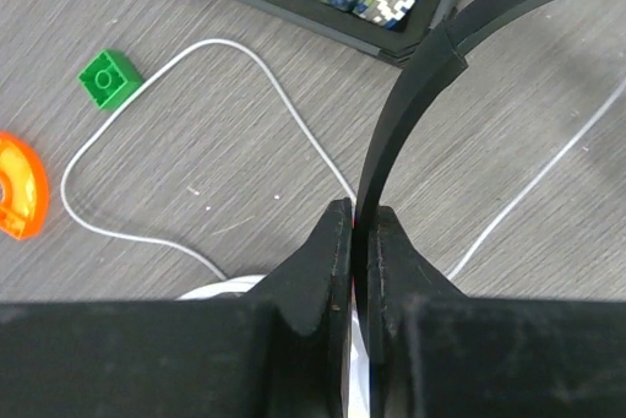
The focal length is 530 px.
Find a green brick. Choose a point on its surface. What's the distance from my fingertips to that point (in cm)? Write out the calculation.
Where the fingertips would meet: at (358, 212), depth ≈ 14.9 cm
Green brick: at (109, 77), depth ≈ 39.1 cm
Ahead = object depth − fingertip depth = 39.1 − 14.9 = 24.2 cm
Right of the fingertips ≈ -18.9 cm
Down from the fingertips ≈ -7.1 cm
Distance = √(ahead² + right² + down²) = √(24.2² + (-18.9)² + (-7.1)²) = 31.5 cm
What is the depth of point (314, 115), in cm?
37.0
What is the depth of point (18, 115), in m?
0.430
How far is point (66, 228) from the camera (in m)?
0.424
